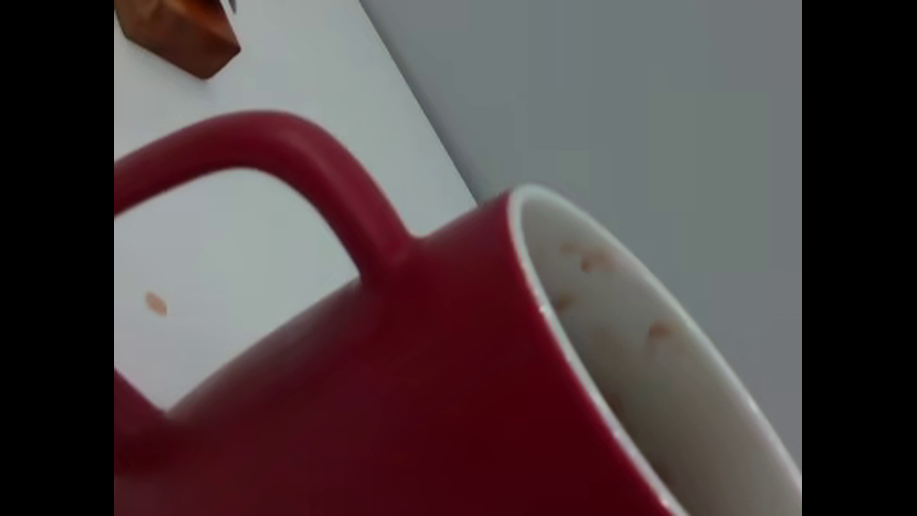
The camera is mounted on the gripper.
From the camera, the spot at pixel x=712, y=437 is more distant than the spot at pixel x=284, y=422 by 4.7 centimeters.
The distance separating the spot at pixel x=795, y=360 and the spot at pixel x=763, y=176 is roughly 7.0 centimeters.
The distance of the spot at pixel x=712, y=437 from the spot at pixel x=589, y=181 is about 28.7 centimeters.
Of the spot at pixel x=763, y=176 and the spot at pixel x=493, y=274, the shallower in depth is the spot at pixel x=493, y=274.
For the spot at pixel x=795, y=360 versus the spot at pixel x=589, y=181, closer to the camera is the spot at pixel x=795, y=360.
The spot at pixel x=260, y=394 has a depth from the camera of 14.6 centimeters.
